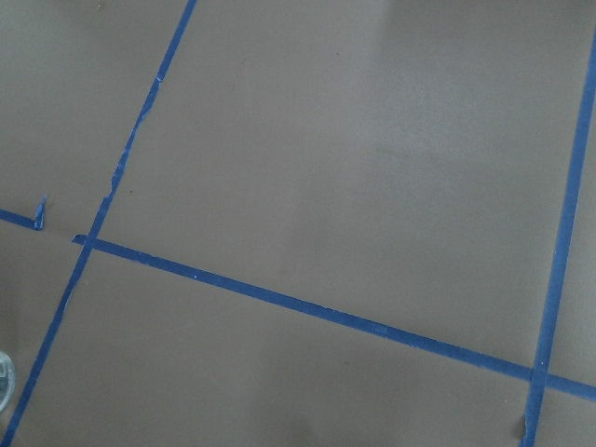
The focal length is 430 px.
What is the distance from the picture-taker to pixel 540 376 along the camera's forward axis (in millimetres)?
326

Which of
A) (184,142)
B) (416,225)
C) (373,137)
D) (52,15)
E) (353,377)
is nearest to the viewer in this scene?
(353,377)

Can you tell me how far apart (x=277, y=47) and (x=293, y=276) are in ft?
0.762

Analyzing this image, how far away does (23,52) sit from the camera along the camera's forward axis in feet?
1.587

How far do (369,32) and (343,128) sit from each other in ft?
0.350

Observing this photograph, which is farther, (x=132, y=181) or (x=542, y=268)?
(x=132, y=181)

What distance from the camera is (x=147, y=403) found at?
0.363 meters

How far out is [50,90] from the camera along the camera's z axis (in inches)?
18.26

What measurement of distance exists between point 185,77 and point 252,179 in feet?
0.448

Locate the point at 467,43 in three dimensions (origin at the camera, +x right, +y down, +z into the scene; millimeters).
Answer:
(159, -169, 406)

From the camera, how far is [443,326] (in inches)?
13.57

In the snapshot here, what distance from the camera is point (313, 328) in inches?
14.14

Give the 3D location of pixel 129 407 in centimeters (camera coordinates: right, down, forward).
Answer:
(-14.3, 15.7, 36.4)

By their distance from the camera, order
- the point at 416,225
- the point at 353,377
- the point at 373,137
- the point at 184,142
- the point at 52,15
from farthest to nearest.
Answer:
the point at 52,15
the point at 184,142
the point at 373,137
the point at 416,225
the point at 353,377

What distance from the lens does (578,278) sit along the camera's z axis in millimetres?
339

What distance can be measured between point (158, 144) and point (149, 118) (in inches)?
1.26

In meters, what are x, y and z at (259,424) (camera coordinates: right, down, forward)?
(-0.032, 0.163, 0.346)

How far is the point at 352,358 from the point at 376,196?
0.457 ft

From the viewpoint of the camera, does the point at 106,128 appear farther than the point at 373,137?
Yes

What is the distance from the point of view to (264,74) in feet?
1.410

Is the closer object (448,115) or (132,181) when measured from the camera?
(448,115)

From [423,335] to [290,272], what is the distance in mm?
121

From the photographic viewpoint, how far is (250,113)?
0.420 meters
